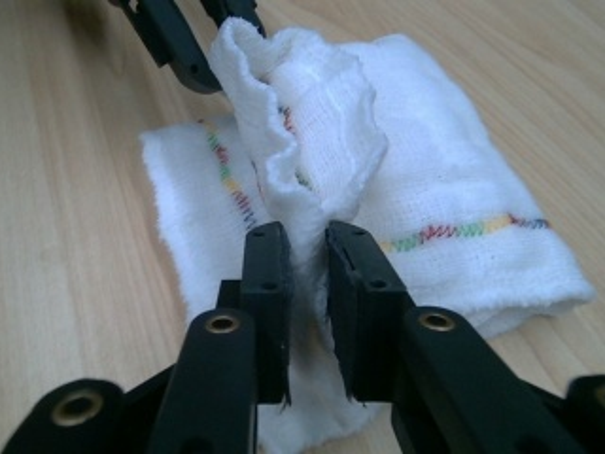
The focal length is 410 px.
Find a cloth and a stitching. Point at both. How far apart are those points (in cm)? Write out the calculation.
Cloth: pixel (350, 142), depth ≈ 11.3 cm
Stitching: pixel (432, 231), depth ≈ 13.2 cm
Offset across the image ≈ 3.9 cm
Depth offset = 13.2 - 11.3 = 1.9 cm
Total distance = sqrt(offset across the image^2 + depth offset^2) = sqrt(3.9^2 + 1.9^2) = 4.3 cm
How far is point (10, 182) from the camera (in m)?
0.172
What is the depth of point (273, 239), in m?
0.093
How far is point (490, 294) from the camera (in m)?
0.128
